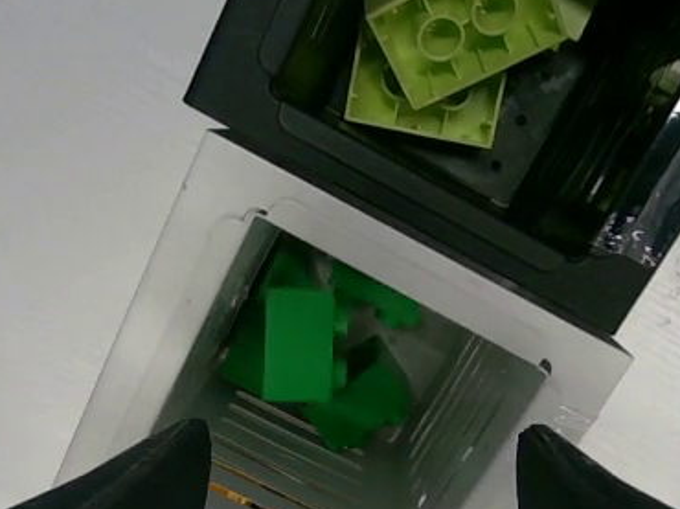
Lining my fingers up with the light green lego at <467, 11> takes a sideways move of 2.8 cm right.
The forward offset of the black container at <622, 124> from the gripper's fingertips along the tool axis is 7.3 cm.
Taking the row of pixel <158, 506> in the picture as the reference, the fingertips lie above it.
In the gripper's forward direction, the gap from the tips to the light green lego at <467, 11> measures 11.8 cm.
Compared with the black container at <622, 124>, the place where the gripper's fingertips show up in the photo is lower.
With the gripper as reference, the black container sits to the right.
